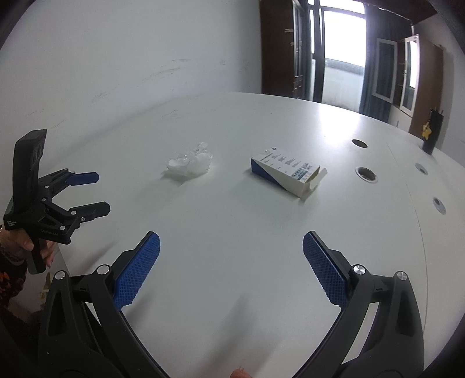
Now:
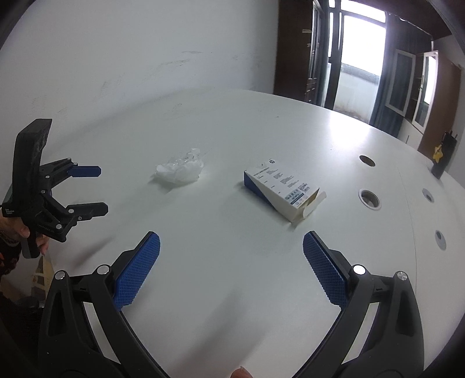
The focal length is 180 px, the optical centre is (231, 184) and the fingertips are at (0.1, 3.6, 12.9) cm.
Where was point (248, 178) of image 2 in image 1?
[255, 164]
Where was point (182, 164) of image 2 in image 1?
[193, 156]
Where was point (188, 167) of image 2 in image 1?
[199, 159]
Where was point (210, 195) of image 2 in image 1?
[221, 183]
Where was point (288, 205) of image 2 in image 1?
[295, 181]
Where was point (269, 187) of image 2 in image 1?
[276, 168]
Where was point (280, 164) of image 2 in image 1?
[282, 150]
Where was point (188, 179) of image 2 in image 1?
[199, 171]
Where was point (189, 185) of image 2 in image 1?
[199, 177]
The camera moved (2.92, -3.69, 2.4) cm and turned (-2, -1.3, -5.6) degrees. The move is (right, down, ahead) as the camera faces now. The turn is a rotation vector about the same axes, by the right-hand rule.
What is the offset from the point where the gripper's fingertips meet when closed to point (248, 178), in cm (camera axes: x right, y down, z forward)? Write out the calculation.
In image 1: (255, 164)
Lens distortion: small
With the camera's turn undone = (255, 164) rotated by (2, 1.3, 5.6) degrees = (261, 160)
Disparity in y = 160 - 178 = -18 px
Pixels from centre = 160 - 184 = -24 px
Depth = (focal length * move down - pixels from centre * move ahead) / disparity = (180 * (-3.69) - (-24) * 2.4) / (-18) = (-664.2 - (-57.6)) / (-18) = -606.6 / (-18) = 33.7 cm
Right of the camera = (x - centre x) * depth / focal length = (248 - 231) * 33.7 / 180 = 3.2 cm
Down from the camera = (y - centre y) * depth / focal length = (178 - 184) * 33.7 / 180 = -1.1 cm
Offset = (right, down, depth) - fingertips = (3.2, -1.1, 33.7) - (0.1, 3.6, 12.9) = (3.1, -4.7, 20.8) cm
Is that point where the fingertips would close? no
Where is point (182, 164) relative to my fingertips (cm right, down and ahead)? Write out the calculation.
In image 1: (193, 156)
Lens distortion: small
With the camera's turn undone = (193, 156) rotated by (2, 1.3, 5.6) degrees = (200, 146)
Disparity in x = 200 - 182 = 18 px
Pixels from centre = 200 - 231 = -31 px
Depth = (focal length * move right - pixels from centre * move ahead) / disparity = (180 * 2.92 - (-31) * 2.4) / 18 = (525.6 - (-74.4)) / 18 = 600 / 18 = 33.3 cm
Right of the camera ~ -9.4 cm
Down from the camera ~ -3.9 cm
Offset = (right, down, depth) - fingertips = (-9.4, -3.9, 33.3) - (0.1, 3.6, 12.9) = (-9.5, -7.5, 20.4) cm
Is that point where the fingertips would close? no
